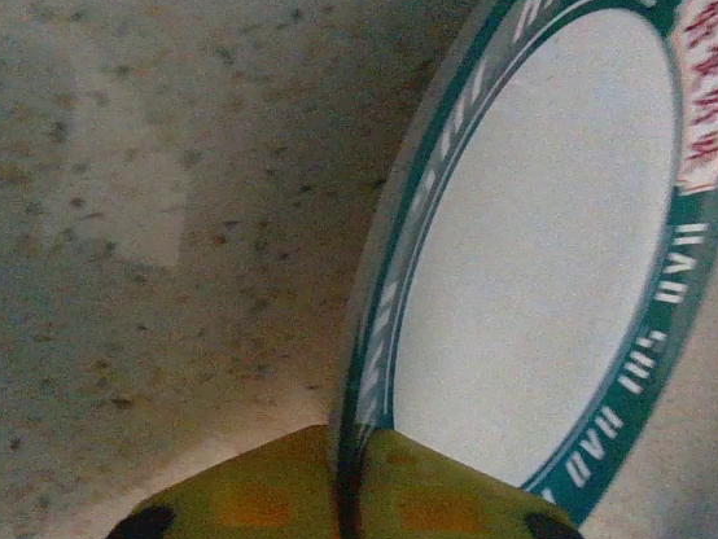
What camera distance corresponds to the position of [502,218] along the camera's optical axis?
121 millimetres

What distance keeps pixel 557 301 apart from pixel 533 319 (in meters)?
0.011

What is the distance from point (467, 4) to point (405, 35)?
0.020m

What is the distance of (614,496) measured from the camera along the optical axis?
0.229 m

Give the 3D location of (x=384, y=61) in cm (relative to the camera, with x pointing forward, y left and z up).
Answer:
(9.9, -0.5, 4.1)

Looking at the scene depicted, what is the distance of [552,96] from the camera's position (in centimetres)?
11.7

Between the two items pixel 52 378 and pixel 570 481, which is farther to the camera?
pixel 570 481

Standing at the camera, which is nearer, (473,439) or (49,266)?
(49,266)

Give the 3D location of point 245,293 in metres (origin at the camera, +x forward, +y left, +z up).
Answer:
(0.092, 0.021, -0.004)

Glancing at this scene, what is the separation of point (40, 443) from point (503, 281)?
0.341 feet

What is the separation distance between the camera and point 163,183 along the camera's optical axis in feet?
0.260

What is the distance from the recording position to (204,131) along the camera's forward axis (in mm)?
81

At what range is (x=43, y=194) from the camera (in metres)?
0.069

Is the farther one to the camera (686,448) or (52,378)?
(686,448)

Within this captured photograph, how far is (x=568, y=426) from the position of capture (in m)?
0.168

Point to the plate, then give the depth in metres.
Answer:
(534, 249), 0.133 metres

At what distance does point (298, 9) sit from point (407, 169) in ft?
0.126

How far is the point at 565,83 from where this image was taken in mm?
118
